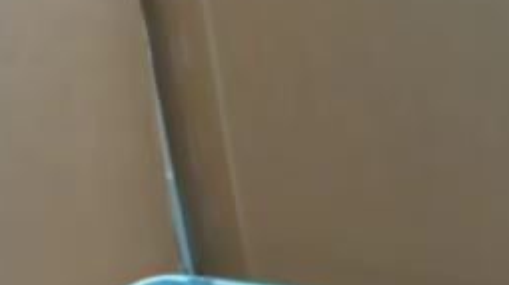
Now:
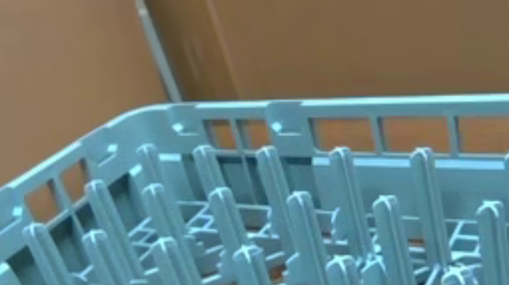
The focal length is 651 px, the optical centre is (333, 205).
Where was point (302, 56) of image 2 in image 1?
[313, 236]
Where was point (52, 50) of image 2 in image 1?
[83, 205]
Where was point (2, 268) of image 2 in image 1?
out of view
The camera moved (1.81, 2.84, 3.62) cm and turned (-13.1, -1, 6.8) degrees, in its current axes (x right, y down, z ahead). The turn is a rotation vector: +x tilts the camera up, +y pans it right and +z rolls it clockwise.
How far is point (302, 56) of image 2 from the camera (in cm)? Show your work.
Match in image 1: (313, 236)
Lens distortion: small
Without the rotation = (313, 236) rotated by (13.1, 1, -6.8) degrees = (319, 88)
Disparity in y = 88 − 56 = 32 px
Pixels from centre = 88 − 205 = -117 px
Depth = (focal length × move down − pixels from centre × move ahead) ÷ disparity = (651 × 2.84 − (-117) × 3.62) ÷ 32 = (1848.84 − (-423.54)) ÷ 32 = 2272.38 ÷ 32 = 71.0 cm
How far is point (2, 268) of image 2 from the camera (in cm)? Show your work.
Match in image 1: out of view, so can't triangulate
Estimated depth ≈ 42.2 cm
